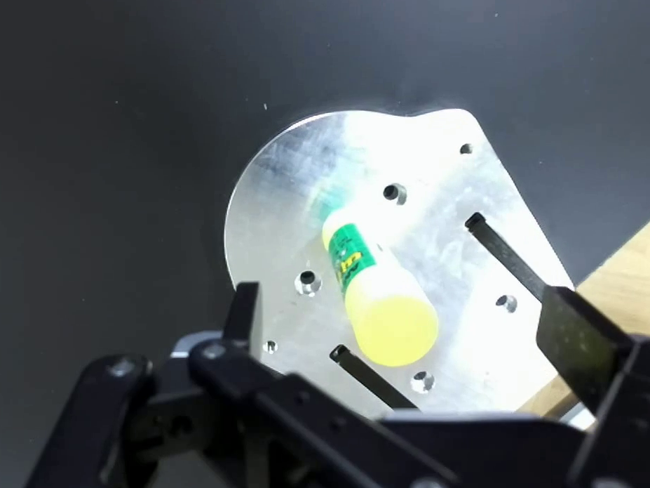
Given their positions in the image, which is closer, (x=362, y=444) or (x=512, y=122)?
(x=362, y=444)

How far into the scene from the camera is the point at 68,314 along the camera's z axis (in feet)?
1.02

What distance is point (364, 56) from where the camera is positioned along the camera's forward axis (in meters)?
0.28

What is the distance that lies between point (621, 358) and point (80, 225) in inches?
10.83

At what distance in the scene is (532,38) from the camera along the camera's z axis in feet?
0.95

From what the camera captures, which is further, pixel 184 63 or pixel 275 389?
pixel 184 63

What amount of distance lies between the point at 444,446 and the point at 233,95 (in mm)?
237

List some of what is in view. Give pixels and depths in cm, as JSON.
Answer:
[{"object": "glue stick", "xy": [378, 291], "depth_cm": 19.2}]

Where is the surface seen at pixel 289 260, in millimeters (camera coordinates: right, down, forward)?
(-20, 9, 297)

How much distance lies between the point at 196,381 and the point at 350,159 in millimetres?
194

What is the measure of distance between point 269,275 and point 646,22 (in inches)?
10.07

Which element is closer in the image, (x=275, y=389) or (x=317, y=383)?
(x=275, y=389)

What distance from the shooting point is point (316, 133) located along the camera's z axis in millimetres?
277

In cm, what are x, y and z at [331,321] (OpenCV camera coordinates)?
(0.4, 4.7, 31.1)

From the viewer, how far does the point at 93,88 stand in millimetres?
274

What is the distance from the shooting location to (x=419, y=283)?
30.9cm

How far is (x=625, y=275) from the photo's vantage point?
120.8 centimetres

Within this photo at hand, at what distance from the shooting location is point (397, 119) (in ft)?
0.92
